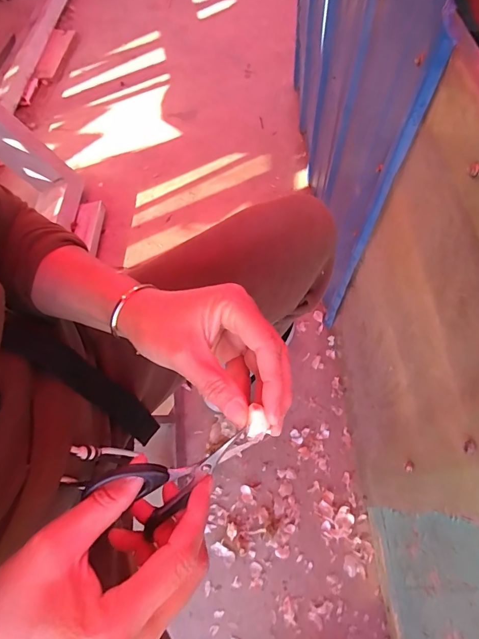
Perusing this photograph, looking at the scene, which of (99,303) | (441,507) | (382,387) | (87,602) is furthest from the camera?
(382,387)

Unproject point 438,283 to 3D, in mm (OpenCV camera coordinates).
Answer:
(196, -38, 352)

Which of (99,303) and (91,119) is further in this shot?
(91,119)

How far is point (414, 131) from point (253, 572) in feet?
2.400

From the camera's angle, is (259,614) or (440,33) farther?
(259,614)

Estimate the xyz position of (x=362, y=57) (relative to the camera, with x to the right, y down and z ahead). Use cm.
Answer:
(19.9, -42.3, 55.3)

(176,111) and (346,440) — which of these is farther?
(176,111)

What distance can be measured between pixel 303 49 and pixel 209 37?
643 millimetres

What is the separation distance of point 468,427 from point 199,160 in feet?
3.533

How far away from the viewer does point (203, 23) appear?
61.24 inches

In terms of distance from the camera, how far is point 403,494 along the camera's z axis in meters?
0.511

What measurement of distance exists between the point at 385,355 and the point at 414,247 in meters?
0.169

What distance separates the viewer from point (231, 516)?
0.725m

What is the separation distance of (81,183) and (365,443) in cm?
101.8

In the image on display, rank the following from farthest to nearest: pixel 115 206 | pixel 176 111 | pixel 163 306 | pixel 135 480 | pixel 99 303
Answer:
pixel 176 111 → pixel 115 206 → pixel 99 303 → pixel 163 306 → pixel 135 480

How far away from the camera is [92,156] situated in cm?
119.2

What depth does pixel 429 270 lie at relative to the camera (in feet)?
1.195

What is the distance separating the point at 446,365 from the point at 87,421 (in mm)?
353

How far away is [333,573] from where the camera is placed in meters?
0.675

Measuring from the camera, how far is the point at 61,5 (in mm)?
1593

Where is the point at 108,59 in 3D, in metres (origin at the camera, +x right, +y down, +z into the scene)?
(-0.523, -1.057, 1.445)

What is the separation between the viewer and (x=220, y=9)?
152.3cm

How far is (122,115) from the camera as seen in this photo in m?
1.297
